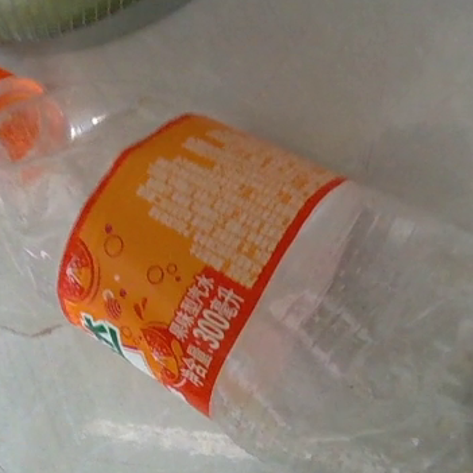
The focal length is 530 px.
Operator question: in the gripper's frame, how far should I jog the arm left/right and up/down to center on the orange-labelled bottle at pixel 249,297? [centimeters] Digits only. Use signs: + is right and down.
[0.2, -2.1]

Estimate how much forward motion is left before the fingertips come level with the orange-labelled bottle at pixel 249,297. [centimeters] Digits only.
1.1

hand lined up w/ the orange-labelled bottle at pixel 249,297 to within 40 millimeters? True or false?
True.

